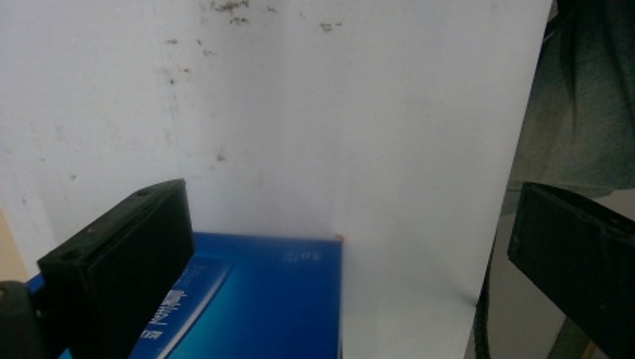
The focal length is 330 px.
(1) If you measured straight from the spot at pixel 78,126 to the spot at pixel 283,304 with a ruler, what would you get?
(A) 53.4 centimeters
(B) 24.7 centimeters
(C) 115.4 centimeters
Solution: B
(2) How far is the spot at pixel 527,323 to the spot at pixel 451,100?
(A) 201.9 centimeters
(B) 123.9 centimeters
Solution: B
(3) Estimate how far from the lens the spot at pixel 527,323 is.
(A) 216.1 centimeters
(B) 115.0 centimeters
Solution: B
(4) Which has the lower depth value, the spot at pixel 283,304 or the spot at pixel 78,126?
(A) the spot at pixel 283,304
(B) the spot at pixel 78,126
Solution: A
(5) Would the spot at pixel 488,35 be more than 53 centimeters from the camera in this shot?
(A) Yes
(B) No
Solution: B
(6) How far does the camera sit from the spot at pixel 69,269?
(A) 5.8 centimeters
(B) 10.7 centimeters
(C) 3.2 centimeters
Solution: A
